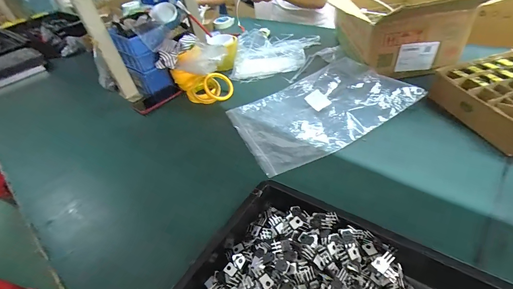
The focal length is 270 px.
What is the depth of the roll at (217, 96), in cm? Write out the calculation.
Edge pixels: (204, 86), (233, 86)
Actual size ~ 9.5 cm
Apparent size = 233 - 204 = 29 px
Depth = focal length * actual size / apparent size = 270 * 9.5 / 29 = 88.4 cm
